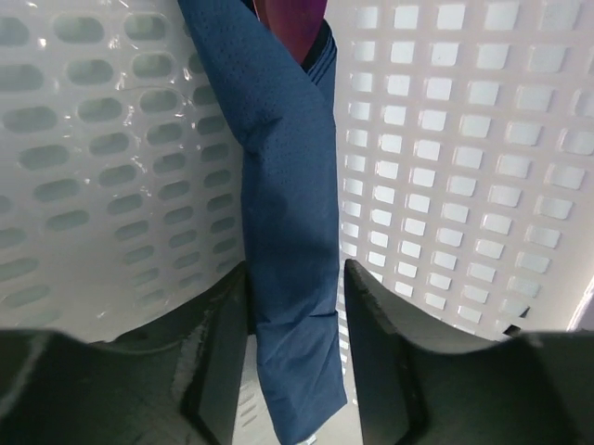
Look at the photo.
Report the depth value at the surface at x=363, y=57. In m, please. Around 0.13 meters.
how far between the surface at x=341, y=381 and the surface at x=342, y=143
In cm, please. I'd say 12 centimeters.
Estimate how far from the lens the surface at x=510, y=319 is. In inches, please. It's roughly 6 inches from the lens.
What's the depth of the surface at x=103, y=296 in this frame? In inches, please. Looks like 5 inches.
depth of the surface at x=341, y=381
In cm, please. It's roughly 18 centimeters from the lens.
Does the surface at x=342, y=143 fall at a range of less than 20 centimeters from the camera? Yes
